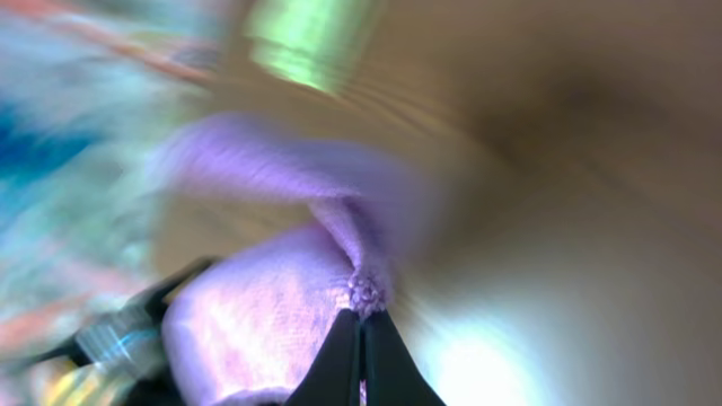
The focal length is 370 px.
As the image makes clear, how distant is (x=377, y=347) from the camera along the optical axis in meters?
0.070

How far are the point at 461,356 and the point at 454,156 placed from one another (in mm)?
186

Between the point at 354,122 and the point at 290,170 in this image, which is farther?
the point at 290,170

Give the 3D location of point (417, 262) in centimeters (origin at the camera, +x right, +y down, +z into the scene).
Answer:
(6.1, 6.1, 36.8)

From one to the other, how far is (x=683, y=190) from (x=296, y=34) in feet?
1.528

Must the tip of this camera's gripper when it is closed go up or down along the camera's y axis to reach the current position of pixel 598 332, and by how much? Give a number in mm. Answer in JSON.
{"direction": "down", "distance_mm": 60}

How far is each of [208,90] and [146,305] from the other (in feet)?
1.699

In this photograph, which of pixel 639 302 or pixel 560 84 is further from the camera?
pixel 560 84

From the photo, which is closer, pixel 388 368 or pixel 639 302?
pixel 388 368

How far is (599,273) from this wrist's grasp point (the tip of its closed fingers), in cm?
24.8

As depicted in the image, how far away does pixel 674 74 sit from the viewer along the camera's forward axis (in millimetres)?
253

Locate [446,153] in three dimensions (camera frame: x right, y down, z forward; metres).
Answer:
(0.088, -0.047, 0.363)

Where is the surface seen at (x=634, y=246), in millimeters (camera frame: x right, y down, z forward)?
(195, 32, 255)

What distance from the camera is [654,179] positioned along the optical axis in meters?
0.253

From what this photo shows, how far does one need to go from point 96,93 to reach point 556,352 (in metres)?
1.125

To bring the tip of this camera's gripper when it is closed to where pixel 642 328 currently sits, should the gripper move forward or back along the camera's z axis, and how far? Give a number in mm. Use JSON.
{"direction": "forward", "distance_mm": 152}

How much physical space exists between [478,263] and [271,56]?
1.535 ft

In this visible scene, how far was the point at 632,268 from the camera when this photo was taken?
10.03 inches

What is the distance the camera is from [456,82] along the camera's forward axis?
1.198 feet

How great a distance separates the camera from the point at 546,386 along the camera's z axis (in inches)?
11.03

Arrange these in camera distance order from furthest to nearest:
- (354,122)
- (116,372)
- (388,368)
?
(354,122) → (116,372) → (388,368)

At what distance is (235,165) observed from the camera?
2.057 feet

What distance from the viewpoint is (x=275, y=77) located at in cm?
57.9

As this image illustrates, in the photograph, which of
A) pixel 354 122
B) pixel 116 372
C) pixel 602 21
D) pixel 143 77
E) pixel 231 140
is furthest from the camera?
pixel 143 77

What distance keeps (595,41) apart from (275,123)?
0.418m

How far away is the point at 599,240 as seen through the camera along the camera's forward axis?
0.269 metres

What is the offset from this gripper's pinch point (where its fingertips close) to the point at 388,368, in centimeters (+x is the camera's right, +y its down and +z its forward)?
(0.5, -0.6, -3.2)
